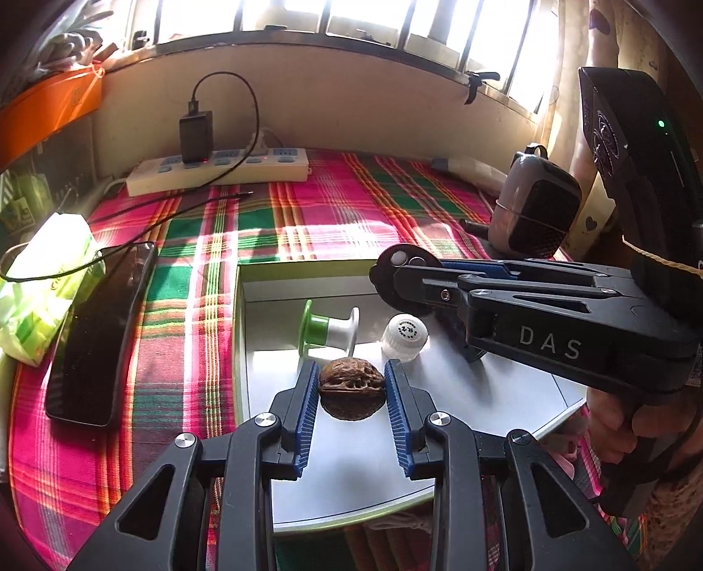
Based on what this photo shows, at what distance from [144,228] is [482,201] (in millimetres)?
492

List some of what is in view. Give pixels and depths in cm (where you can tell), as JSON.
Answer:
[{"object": "white power strip", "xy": [219, 168], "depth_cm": 27.6}, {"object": "green-and-white spool", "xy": [327, 330], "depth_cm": 14.6}, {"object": "green tissue pack", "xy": [39, 286]}, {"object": "brown walnut", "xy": [352, 386], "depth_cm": 10.3}, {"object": "white cap", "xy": [404, 335], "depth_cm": 16.2}, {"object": "black phone", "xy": [101, 330]}]

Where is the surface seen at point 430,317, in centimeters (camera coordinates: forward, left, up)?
(19.8, -6.1, -1.4)

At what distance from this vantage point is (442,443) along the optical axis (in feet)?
0.223

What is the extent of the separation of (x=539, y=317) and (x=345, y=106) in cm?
45.8

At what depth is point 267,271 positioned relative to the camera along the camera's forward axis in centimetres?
16.4

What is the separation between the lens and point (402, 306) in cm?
15.6

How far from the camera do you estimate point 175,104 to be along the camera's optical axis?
270mm

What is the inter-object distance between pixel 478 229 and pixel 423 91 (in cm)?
29.7

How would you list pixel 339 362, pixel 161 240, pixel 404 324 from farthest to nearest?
pixel 161 240, pixel 404 324, pixel 339 362

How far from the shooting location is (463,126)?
439mm

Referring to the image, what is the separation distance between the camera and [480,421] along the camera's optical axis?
148 mm

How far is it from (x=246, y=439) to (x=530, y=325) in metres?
0.087

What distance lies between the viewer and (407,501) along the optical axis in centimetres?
8.5

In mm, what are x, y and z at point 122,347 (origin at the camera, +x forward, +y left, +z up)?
(123, 143, -30)

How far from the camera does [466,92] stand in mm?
380

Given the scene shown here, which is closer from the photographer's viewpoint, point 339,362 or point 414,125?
point 339,362

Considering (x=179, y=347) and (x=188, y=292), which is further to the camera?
(x=188, y=292)
